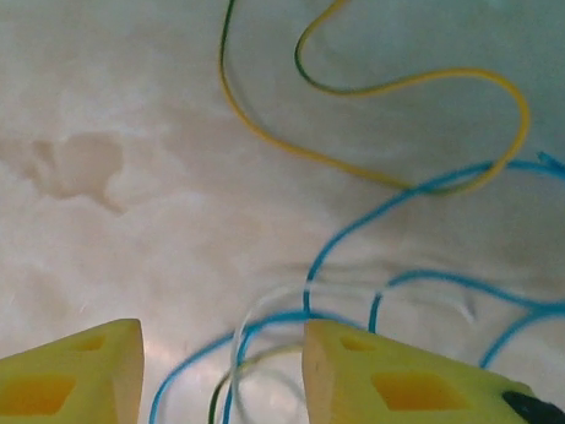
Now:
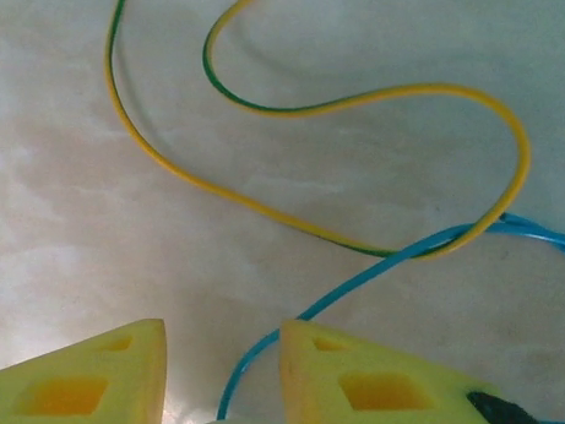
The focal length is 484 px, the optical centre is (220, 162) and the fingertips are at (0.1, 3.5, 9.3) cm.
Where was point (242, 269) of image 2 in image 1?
[322, 209]
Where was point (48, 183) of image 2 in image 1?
[182, 149]
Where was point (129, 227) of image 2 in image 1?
[239, 180]
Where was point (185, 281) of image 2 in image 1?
[280, 218]
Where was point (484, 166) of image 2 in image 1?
[498, 128]
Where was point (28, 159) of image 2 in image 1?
[168, 132]
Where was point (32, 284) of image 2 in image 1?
[170, 219]
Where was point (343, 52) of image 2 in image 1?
[399, 52]
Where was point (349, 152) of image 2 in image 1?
[401, 120]
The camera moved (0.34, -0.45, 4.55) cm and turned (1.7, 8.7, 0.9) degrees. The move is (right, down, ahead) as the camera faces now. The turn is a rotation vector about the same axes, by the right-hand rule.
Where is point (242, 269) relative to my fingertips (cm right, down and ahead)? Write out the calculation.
In image 1: (322, 209)
Lens distortion: small
With the camera's turn undone = (322, 209) rotated by (-1.7, -8.7, -0.9) degrees = (248, 221)
Shift in y = 221 - 269 = -48 px
Pixels from centre = 221 - 162 = 59 px
Depth = (focal length × move down - pixels from centre × move ahead) / shift = (484 × (-0.45) - 59 × 4.55) / (-48) = (-217.8 - 268.45) / (-48) = -486.25 / (-48) = 10.1 cm
Right of the camera = (x - centre x) × depth / focal length = (242 - 220) × 10.1 / 484 = 0.5 cm
Down from the camera = (y - centre y) × depth / focal length = (269 - 162) × 10.1 / 484 = 2.2 cm
From the fingertips = (right, down, depth) - fingertips = (0.5, 2.2, 10.1) - (0.1, 3.5, 9.3) = (0.4, -1.3, 0.8) cm
Between the fingers? maybe
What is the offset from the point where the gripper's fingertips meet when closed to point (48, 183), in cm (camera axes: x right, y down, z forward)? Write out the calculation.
In image 1: (182, 149)
Lens distortion: small
With the camera's turn undone = (182, 149) rotated by (-1.7, -8.7, -0.9) degrees = (107, 164)
Shift in x = 107 - 48 = 59 px
Pixels from centre = 107 - 220 = -113 px
Depth = (focal length × move right - pixels from centre × move ahead) / shift = (484 × 0.34 - (-113) × 4.55) / 59 = (164.56 - (-514.15)) / 59 = 678.71 / 59 = 11.5 cm
Right of the camera = (x - centre x) × depth / focal length = (48 - 220) × 11.5 / 484 = -4.1 cm
Down from the camera = (y - centre y) × depth / focal length = (183 - 162) × 11.5 / 484 = 0.5 cm
From the fingertips = (right, down, depth) - fingertips = (-4.1, 0.5, 11.5) - (0.1, 3.5, 9.3) = (-4.2, -3.0, 2.2) cm
Between the fingers? no
